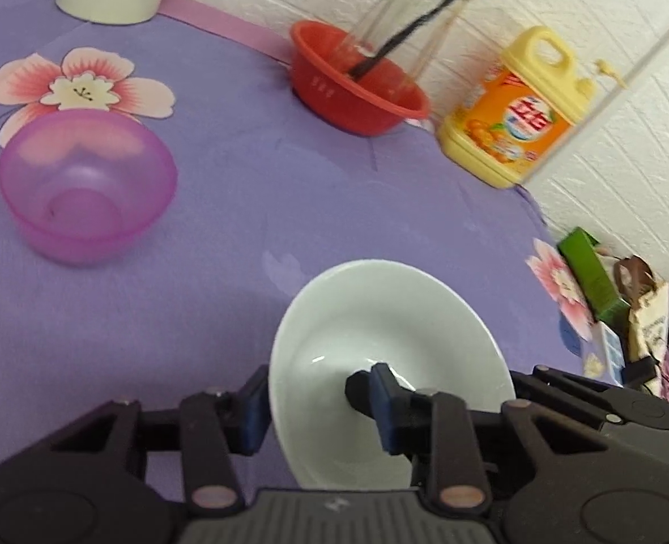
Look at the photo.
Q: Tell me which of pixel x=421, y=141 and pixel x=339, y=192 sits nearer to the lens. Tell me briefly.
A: I'd say pixel x=339, y=192.
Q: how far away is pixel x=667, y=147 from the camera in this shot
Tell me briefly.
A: 647 mm or so.
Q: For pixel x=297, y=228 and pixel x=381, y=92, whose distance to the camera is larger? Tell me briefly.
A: My answer is pixel x=381, y=92.
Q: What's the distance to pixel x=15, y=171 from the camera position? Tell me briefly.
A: 166 mm from the camera.
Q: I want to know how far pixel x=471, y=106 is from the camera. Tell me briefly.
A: 517 mm, roughly.
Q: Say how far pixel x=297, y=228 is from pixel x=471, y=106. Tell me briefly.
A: Around 353 mm.
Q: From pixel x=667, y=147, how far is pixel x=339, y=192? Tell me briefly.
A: Roughly 766 mm in a straight line.
